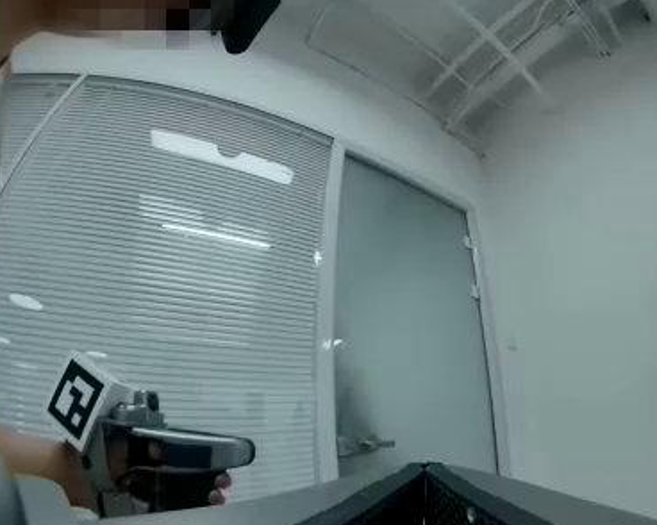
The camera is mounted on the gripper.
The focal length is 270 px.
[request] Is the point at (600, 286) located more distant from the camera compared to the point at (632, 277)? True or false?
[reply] true
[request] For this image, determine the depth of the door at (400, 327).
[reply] about 42.6 inches
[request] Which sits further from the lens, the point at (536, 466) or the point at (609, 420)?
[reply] the point at (536, 466)
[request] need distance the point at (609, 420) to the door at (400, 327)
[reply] about 41.7 inches
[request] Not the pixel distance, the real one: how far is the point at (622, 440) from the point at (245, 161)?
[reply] about 77.4 inches
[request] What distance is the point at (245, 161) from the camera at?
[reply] about 44.3 inches
